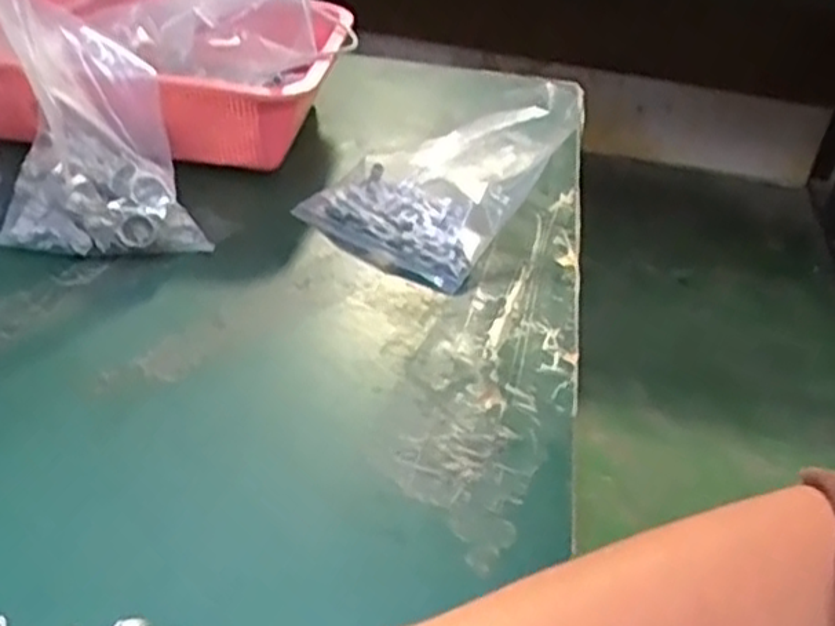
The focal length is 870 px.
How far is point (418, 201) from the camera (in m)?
0.586
